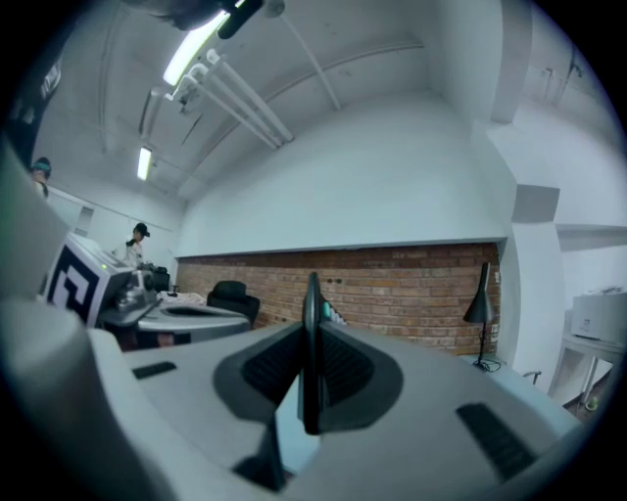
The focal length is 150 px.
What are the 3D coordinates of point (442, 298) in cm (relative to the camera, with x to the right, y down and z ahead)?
(71.5, 27.6, 64.8)

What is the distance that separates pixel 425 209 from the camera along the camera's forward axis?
2.269ft

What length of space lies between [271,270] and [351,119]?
1634 mm

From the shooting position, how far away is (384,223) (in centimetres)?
79.1

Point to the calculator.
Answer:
(329, 311)

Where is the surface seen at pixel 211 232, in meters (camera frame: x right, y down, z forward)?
(-1.531, -0.259, 1.890)

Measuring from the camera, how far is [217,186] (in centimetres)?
228.4

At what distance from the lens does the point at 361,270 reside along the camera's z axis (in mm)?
917

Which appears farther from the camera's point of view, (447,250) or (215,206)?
(215,206)

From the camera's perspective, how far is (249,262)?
1.48 m

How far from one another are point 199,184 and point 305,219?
3458 millimetres

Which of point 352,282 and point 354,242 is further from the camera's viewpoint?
point 352,282

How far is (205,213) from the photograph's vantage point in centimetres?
224.4

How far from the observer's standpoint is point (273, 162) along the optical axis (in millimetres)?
1502

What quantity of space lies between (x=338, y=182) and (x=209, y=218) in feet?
7.13

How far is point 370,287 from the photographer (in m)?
0.86

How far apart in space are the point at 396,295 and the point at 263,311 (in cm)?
108.9

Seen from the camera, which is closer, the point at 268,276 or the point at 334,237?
the point at 334,237
